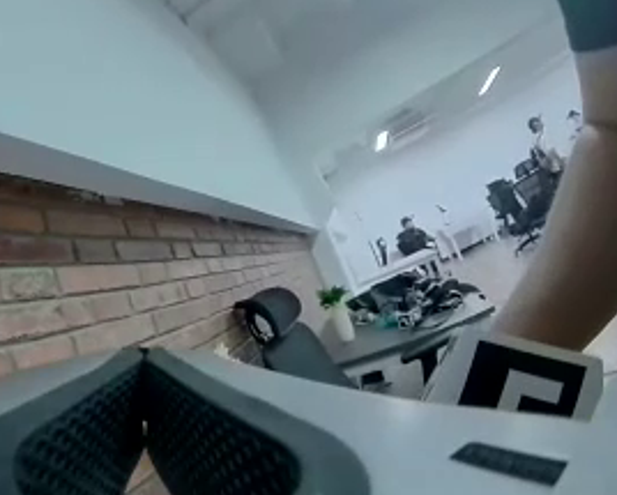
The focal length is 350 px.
From the lens, the spot at pixel 399,208 is about 5.82 m away.
The distance from the spot at pixel 376,86 to the spot at pixel 399,208 is 2.74 m.
The vector from the spot at pixel 212,235 to the spot at pixel 291,160 has a length of 2.39 m.
